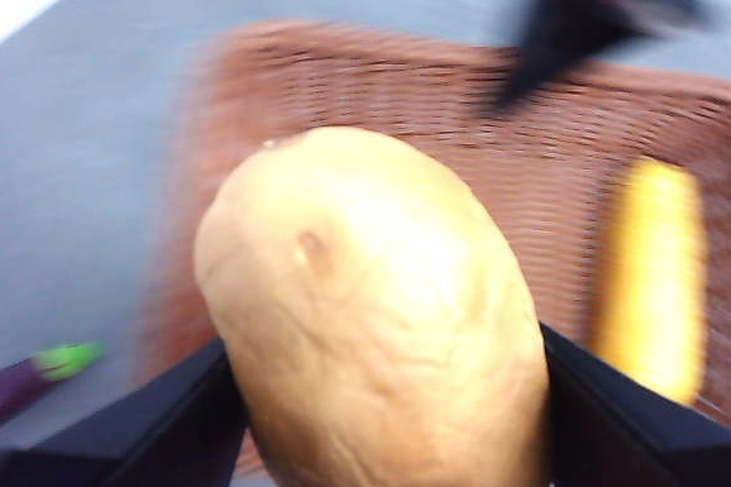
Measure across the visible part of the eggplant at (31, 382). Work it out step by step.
True size ≈ 3.0 cm
Endpoints: (18, 362), (40, 396)
Apparent size = √((40 - 18)² + (396 - 362)²) = 40 px
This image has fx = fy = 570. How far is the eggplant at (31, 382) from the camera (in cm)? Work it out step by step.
Depth = focal length · true size / apparent size = 570 · 3.0 / 40 = 42.8 cm
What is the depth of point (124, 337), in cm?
45.4
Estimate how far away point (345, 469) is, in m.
0.087
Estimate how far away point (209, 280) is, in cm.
9.6
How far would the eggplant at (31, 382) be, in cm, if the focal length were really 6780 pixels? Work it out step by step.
Depth = focal length · true size / apparent size = 6780 · 3.0 / 40 = 508.5 cm
